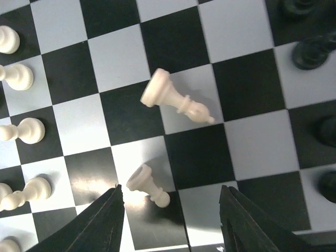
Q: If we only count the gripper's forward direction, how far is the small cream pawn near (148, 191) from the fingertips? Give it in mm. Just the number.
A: 10
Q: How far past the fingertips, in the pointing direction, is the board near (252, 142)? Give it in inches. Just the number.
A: 0.8
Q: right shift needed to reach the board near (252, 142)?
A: yes
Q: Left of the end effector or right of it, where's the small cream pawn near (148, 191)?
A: left
